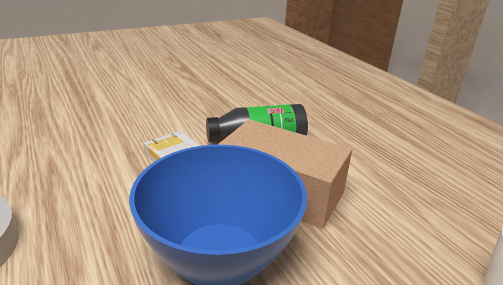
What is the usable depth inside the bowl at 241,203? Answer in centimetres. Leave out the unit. 6.7
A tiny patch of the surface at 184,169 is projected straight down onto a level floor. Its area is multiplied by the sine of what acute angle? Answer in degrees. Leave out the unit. 16
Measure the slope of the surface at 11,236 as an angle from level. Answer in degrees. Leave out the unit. 90
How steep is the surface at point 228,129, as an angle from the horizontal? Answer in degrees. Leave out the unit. 66
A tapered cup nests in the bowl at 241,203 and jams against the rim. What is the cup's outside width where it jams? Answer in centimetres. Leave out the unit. 12.7
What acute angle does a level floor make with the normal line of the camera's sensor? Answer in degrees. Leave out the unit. 30
